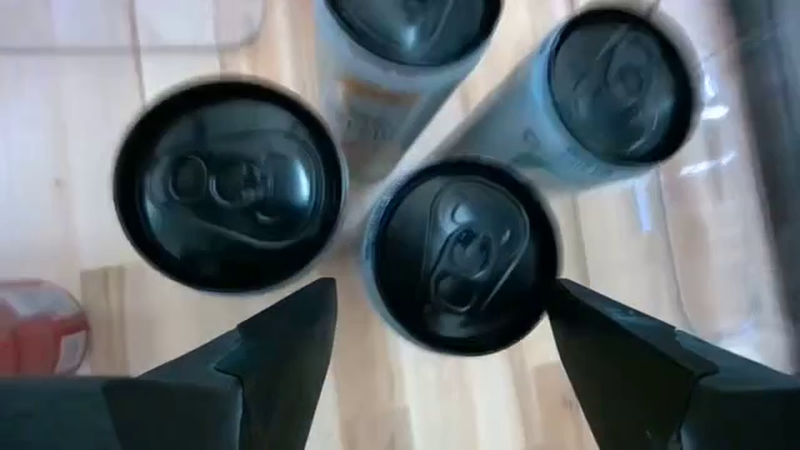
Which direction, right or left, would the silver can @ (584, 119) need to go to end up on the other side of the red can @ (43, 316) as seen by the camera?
left

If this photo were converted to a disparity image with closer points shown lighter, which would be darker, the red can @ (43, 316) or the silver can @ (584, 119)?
the red can

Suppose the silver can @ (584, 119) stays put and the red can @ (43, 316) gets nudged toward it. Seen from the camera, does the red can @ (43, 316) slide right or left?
right

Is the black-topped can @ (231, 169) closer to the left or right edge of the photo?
left

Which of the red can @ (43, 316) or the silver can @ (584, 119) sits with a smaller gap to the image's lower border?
the red can

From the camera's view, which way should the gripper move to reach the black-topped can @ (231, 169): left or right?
left

